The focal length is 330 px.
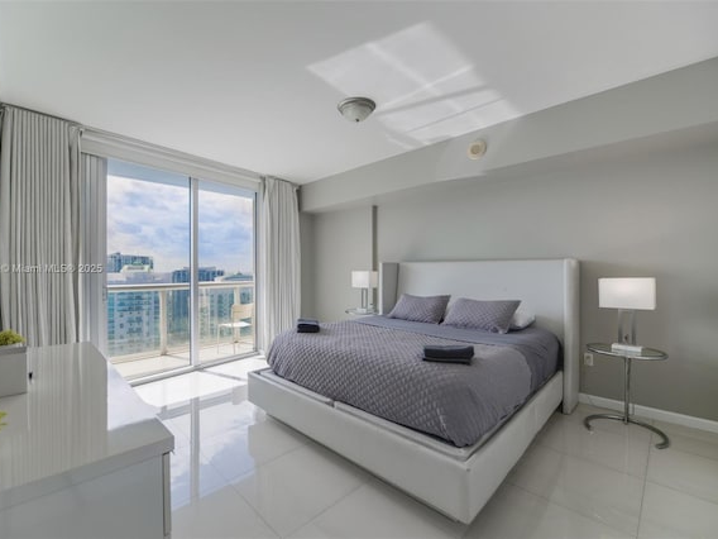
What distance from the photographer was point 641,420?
9.33ft

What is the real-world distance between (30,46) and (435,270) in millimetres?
3879

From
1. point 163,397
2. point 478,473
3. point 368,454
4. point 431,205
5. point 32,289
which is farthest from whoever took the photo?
point 431,205

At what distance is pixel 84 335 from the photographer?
3076 mm

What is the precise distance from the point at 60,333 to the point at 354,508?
293 cm

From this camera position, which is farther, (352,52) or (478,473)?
(352,52)

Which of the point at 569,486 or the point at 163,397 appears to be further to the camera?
the point at 163,397

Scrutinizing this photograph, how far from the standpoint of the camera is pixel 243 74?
227cm

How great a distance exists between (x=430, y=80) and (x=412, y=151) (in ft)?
4.43

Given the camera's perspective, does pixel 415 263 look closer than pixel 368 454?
No

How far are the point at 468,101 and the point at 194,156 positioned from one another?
3026 millimetres

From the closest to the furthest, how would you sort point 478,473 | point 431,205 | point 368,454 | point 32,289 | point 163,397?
1. point 478,473
2. point 368,454
3. point 32,289
4. point 163,397
5. point 431,205

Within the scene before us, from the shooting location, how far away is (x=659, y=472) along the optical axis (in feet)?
7.02

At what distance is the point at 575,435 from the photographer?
2584mm

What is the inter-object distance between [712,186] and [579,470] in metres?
2.35

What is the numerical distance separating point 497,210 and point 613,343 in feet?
5.39

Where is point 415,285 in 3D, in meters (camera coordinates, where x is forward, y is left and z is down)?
(4.26, -0.71, 0.20)

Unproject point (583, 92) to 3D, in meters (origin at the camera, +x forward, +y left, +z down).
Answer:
(2.63, -1.71, -1.35)

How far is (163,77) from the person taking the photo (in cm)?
229

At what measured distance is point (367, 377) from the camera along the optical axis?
208 centimetres

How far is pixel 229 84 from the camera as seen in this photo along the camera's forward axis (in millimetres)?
2377

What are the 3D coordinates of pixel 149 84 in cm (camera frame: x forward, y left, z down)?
(236, 153, -135)

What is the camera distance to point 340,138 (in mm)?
3390
